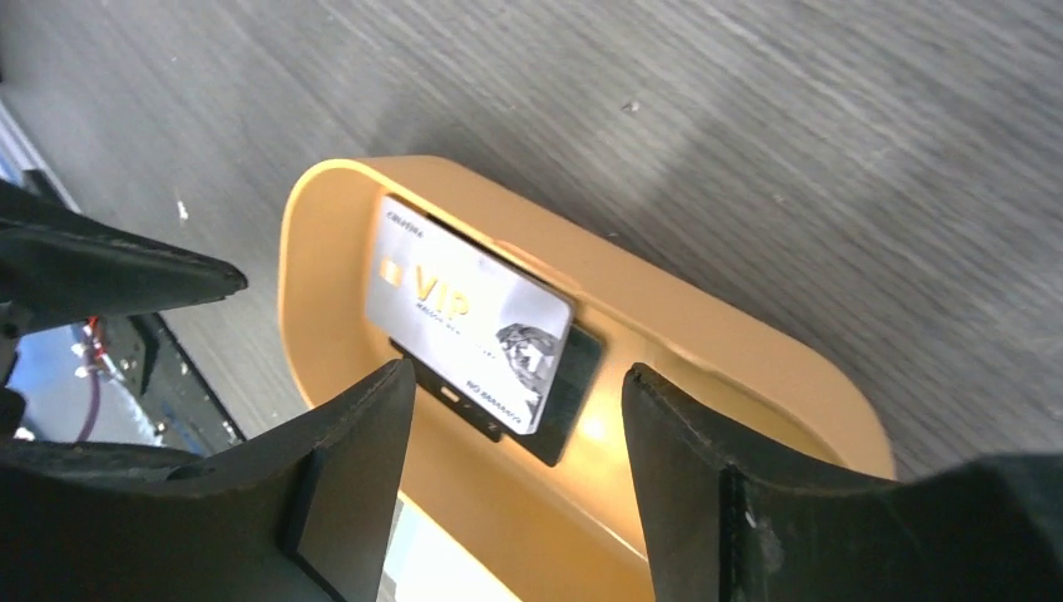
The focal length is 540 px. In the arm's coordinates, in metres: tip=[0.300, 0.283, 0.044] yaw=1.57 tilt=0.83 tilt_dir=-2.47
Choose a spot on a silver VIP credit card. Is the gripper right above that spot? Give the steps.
Silver VIP credit card: pixel (478, 320)
Going straight down, the gripper lands at: (545, 356)
Offset right in the picture ≈ -0.026 m
Offset up in the picture ≈ 0.007 m
Picture right, in the arm's axes = (cos(yaw), sin(yaw)) = (cos(1.57), sin(1.57)) = (0.001, 1.000)
Picture up, in the arm's axes = (-sin(yaw), cos(yaw)) = (-1.000, 0.001)
Move = offset right × picture right + offset up × picture up = -0.026 × (0.001, 1.000) + 0.007 × (-1.000, 0.001) = (-0.007, -0.026) m
Target = tip + move = (0.300, 0.283) + (-0.007, -0.026) = (0.293, 0.257) m
Length of the move = √((-0.007)² + (-0.026)²) = 0.027 m
Lined up (within 0.02 m)? 0.027 ≥ 0.02, so no
